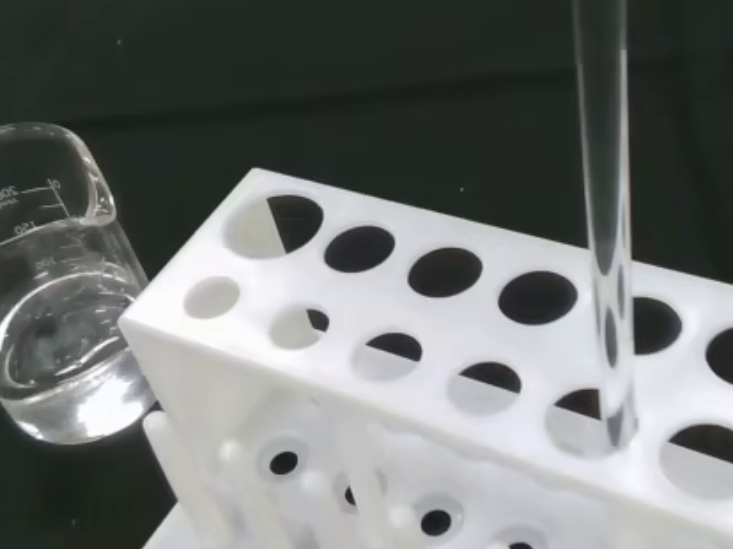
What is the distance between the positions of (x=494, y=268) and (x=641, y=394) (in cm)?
5.9

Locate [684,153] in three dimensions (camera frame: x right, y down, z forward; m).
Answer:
(0.136, -0.052, 0.455)

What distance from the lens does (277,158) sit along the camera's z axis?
0.50m

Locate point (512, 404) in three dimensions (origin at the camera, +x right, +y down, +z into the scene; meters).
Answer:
(0.036, 0.032, 0.268)

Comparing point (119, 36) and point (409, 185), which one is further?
point (119, 36)

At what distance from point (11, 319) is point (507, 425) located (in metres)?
0.18

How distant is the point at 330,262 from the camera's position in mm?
341

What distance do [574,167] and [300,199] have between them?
16.1 centimetres

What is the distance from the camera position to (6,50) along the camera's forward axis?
61.4cm

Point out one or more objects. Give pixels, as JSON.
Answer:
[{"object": "glass rod", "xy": [601, 149]}]

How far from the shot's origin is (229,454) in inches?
11.80

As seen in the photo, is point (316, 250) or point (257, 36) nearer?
point (316, 250)

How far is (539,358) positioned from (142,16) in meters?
0.41

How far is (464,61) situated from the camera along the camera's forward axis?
0.53m

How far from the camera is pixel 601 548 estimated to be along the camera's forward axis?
13.04 inches

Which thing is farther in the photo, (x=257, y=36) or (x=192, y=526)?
(x=257, y=36)

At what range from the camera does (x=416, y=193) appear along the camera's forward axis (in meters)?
0.47

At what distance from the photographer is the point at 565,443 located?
25.8cm
